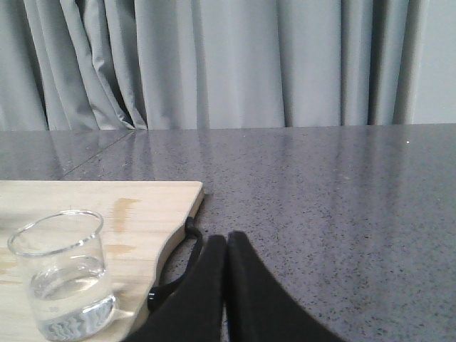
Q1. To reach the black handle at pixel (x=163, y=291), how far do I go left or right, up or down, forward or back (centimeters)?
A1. left 4.6 / down 9.8 / forward 9.9

